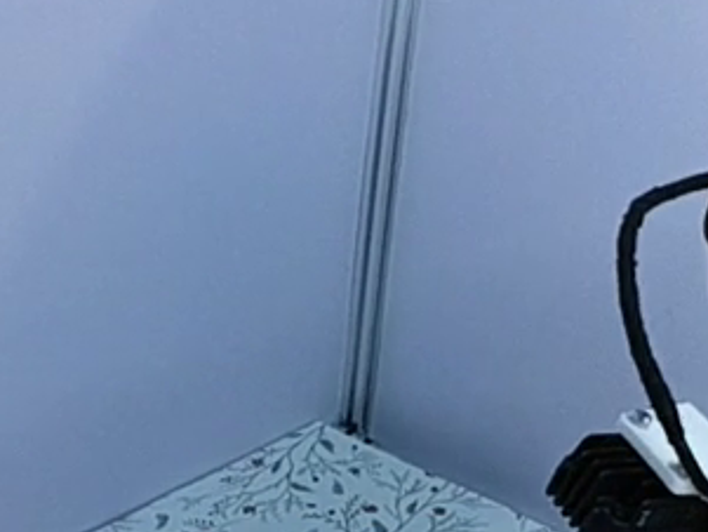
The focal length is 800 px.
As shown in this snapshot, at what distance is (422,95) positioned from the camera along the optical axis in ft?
2.954

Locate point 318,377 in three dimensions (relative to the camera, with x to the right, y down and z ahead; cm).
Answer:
(-4.3, 13.6, 97.0)

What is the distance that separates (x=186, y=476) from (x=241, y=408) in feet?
0.319

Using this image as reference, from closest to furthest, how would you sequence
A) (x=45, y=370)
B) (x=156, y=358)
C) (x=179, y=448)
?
(x=45, y=370) → (x=156, y=358) → (x=179, y=448)

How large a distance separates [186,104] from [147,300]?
0.181m

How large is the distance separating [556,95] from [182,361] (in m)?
0.464

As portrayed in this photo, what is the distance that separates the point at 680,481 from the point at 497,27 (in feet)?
2.228

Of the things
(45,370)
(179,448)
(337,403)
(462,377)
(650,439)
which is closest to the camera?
(650,439)

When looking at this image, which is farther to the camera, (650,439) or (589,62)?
(589,62)

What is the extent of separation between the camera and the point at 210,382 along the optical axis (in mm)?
818

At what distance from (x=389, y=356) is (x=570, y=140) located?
1.177 feet

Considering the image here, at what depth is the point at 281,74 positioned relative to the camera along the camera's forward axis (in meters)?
0.782

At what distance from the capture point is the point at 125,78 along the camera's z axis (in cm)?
64.2

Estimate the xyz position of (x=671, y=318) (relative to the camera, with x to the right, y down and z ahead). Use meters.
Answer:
(0.316, 0.048, 0.756)

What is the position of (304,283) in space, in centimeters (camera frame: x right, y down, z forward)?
(-5.5, 2.0, 90.1)

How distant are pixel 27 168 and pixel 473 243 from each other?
1.615 feet

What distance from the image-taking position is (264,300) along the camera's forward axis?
855mm

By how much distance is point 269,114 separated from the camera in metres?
0.786

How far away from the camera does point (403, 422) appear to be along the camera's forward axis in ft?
3.263

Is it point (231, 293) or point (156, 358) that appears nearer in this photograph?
point (156, 358)

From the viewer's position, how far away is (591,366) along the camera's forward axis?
0.820 meters

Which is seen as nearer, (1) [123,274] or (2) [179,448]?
(1) [123,274]

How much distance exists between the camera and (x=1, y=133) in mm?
564
